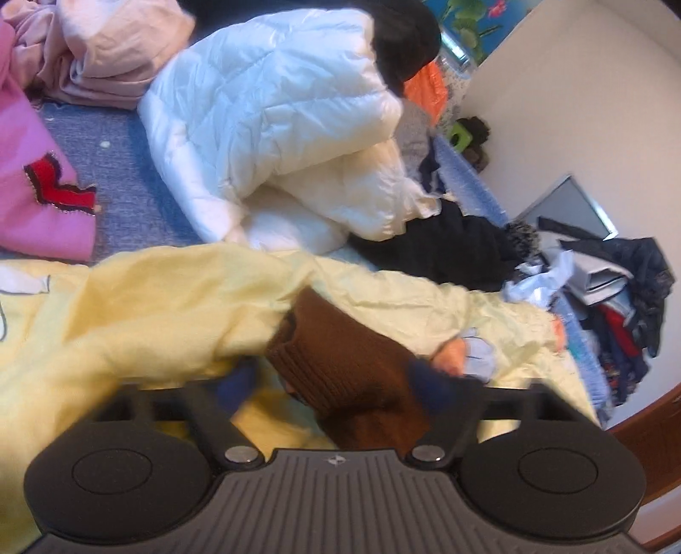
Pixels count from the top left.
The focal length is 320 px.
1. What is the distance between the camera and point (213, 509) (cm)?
Its depth is about 4.3 cm.
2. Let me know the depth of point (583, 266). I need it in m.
1.246 m.
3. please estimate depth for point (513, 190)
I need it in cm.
Roughly 215.0 cm from the viewpoint.
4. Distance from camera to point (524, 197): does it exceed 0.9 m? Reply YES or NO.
YES.
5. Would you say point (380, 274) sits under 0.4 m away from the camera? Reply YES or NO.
YES.
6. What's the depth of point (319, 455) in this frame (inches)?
Close to 2.4 in.
